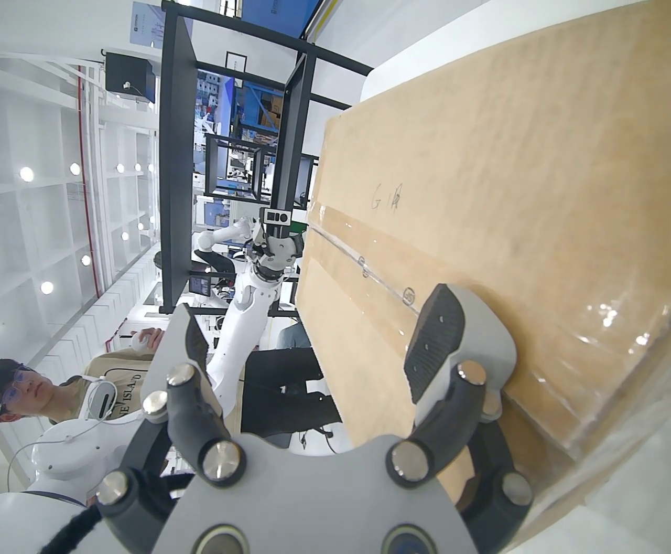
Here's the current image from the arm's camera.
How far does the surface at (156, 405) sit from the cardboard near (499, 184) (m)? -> 0.137 metres
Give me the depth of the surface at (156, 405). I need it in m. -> 0.073 metres
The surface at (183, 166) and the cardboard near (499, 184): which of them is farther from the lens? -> the surface at (183, 166)
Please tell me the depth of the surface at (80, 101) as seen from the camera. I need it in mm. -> 3340 millimetres
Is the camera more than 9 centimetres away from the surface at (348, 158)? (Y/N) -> Y
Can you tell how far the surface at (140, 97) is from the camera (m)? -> 2.705 metres
